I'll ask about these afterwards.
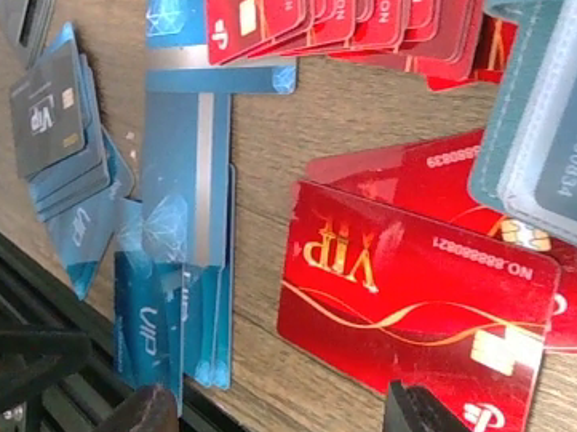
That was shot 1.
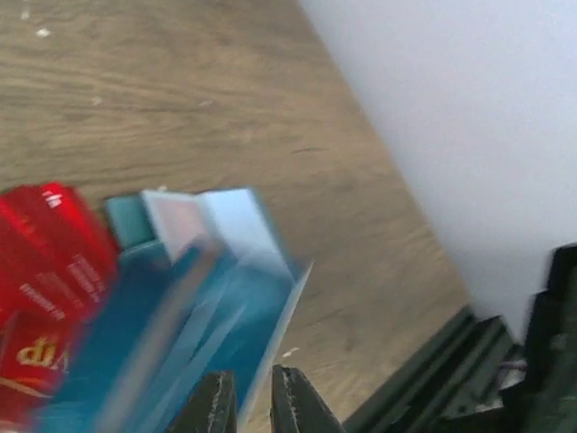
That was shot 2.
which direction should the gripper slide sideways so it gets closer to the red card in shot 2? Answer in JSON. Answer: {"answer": "left"}
